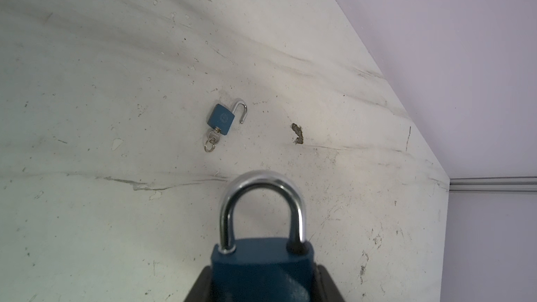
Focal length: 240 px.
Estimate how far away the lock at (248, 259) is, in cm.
8.6
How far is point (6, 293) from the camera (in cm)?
16.1
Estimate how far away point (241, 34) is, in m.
0.307
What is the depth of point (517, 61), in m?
0.422
